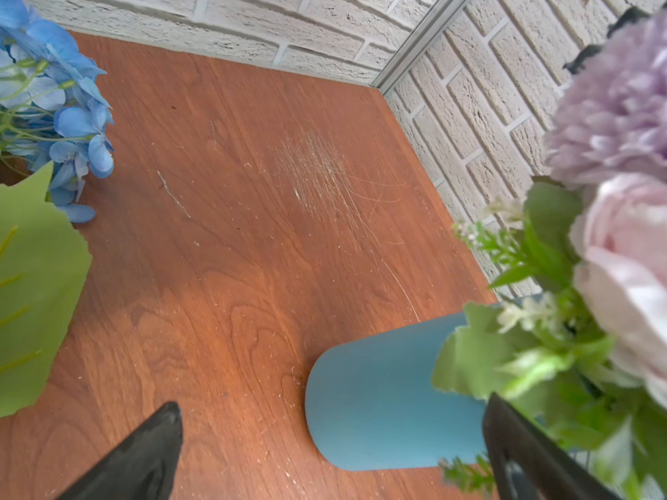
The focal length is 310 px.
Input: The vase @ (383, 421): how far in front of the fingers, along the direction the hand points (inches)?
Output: Around 2.9 inches
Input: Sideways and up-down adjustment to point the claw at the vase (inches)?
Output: Right 1.4 inches; down 4.4 inches
